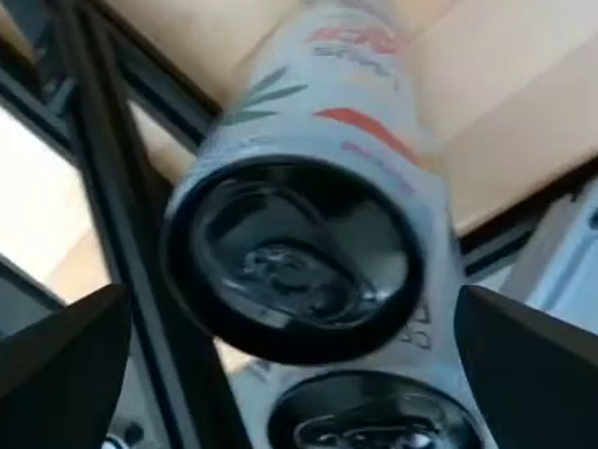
The distance from the camera to point (321, 71) comes out to 13.4cm.
Point (575, 146) appears at a camera distance of 25.6cm.
Relative to the camera, point (13, 389) sits at a depth of 6.1cm.
Point (284, 248) is at a depth of 11.4cm.
The distance between the lens and point (202, 263) is 12.0cm.
Point (177, 76) is at a depth of 24.7cm.
